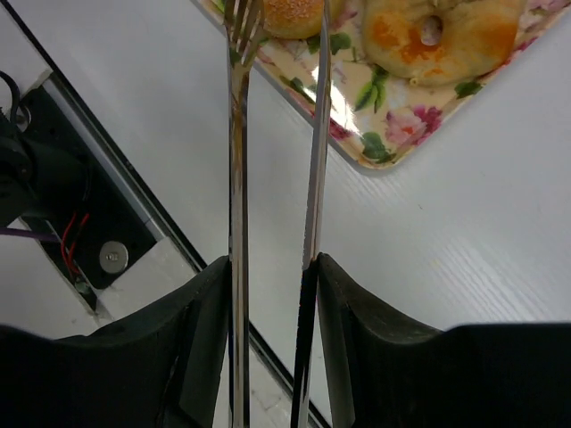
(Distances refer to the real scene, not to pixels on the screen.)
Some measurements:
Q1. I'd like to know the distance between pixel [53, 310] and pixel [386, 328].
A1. about 354 mm

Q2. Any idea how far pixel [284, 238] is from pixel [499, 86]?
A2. about 198 mm

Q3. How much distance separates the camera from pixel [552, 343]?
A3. about 33 mm

